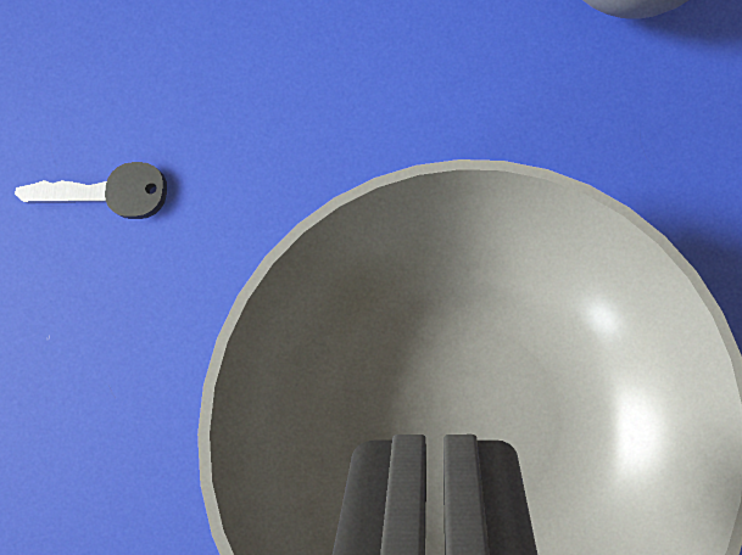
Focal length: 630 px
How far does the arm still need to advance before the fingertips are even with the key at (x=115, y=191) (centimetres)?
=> About 10.7 cm.
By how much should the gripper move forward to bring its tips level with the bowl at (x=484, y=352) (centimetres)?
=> Around 7.7 cm to go.
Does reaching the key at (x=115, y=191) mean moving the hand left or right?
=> Left, that's it.
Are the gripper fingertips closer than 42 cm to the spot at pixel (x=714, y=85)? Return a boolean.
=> true
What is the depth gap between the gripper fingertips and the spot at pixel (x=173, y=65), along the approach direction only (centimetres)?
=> Around 13.7 cm forward.
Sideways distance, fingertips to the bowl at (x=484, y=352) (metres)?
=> Maybe 0.016 m right.
